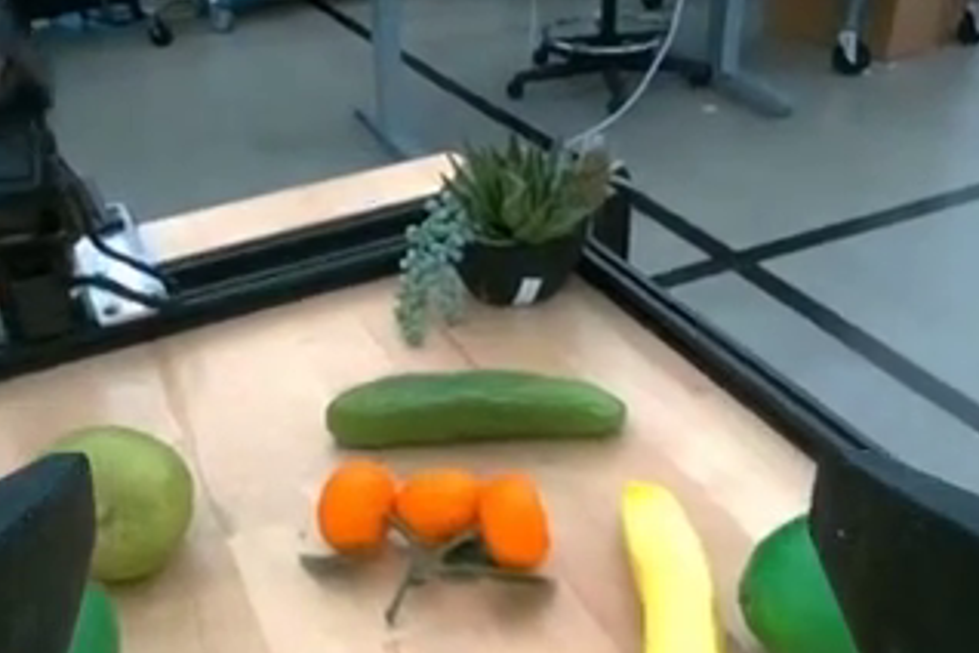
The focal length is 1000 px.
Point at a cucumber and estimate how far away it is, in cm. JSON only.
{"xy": [423, 408], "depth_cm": 54.4}
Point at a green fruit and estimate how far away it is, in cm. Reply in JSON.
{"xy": [792, 611], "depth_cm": 38.7}
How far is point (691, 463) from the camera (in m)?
0.527
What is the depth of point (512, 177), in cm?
61.2
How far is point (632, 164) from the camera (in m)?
2.838
